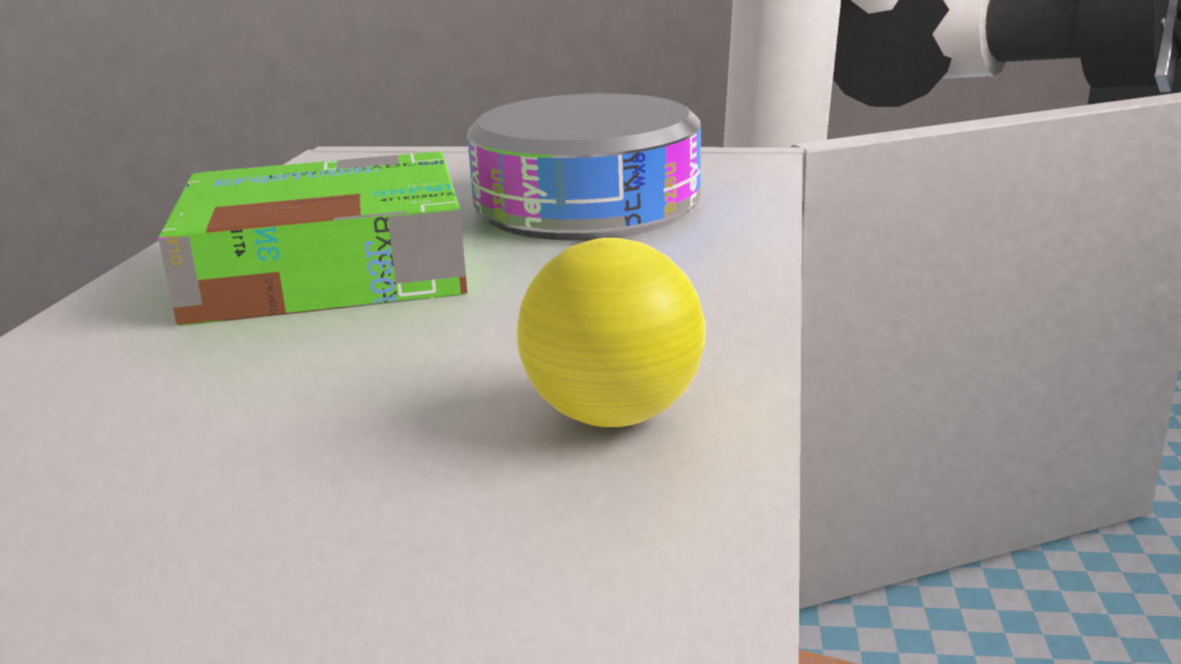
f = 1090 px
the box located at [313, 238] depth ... 0.317 m.
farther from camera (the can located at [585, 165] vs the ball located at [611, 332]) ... The can.
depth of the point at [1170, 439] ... 0.726 m.
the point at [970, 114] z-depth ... 3.157 m.
